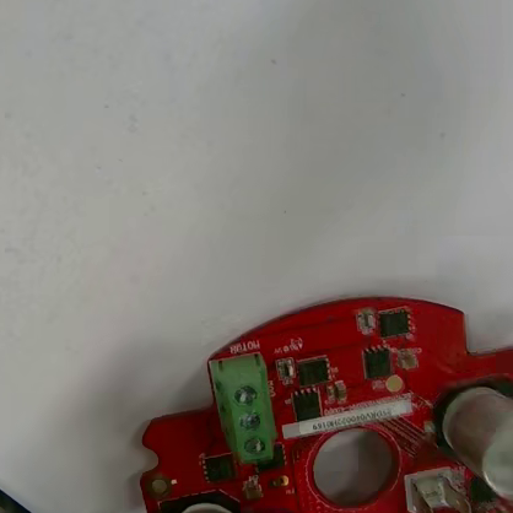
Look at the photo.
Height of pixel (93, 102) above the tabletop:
0.0 inches
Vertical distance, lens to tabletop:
3.6 inches
